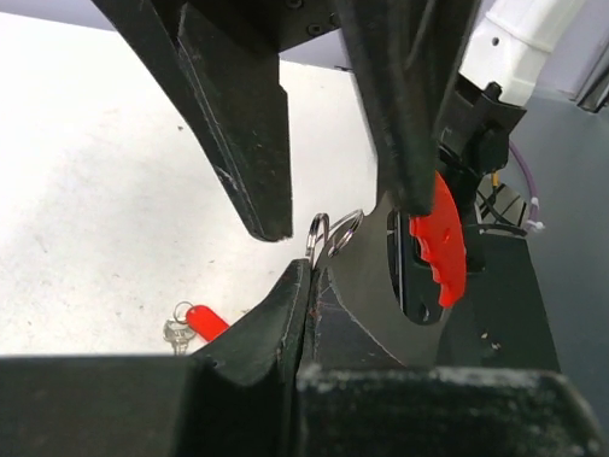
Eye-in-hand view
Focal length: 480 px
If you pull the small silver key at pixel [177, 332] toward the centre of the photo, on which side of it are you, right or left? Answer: right
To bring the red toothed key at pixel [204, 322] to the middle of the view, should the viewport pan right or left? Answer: left
